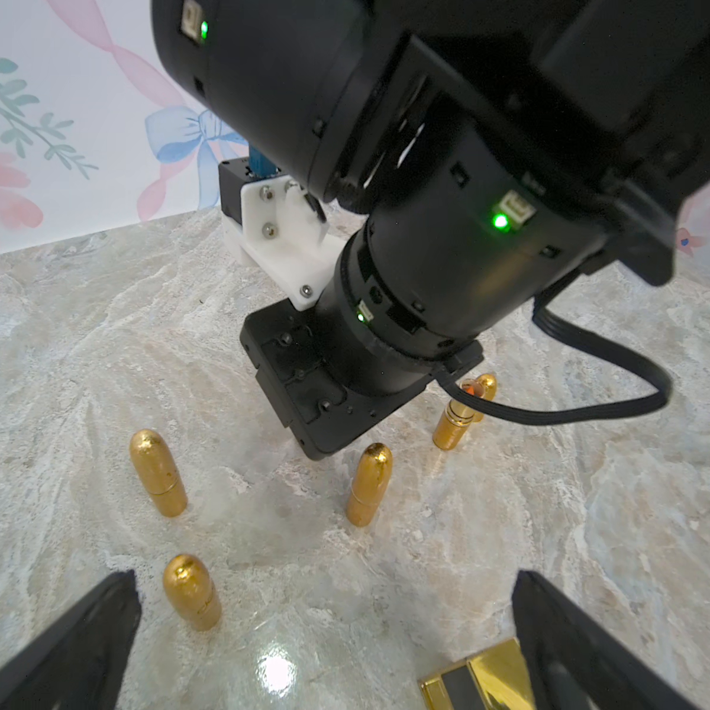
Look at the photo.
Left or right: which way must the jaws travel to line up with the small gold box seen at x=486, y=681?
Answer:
right
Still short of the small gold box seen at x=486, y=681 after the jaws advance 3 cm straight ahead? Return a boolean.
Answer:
false
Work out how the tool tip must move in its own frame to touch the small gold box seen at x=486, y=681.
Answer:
5.9 cm to the right, 7.6 cm down, 1.8 cm forward
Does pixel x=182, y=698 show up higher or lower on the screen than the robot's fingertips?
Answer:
lower
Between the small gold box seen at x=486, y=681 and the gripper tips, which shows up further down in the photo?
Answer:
the small gold box seen at x=486, y=681
